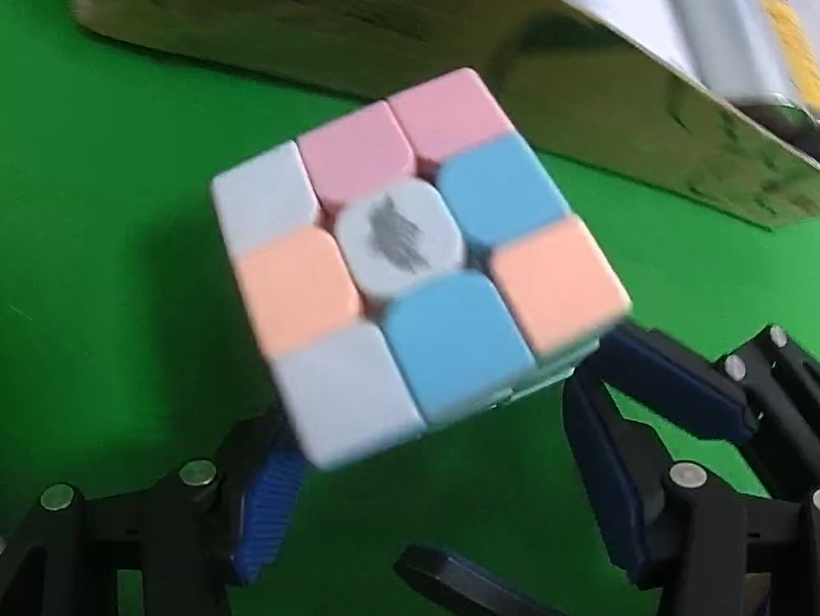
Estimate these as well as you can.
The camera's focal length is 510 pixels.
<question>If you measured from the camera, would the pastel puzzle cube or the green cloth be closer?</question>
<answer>the pastel puzzle cube</answer>
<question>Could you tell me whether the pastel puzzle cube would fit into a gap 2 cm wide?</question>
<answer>nope</answer>
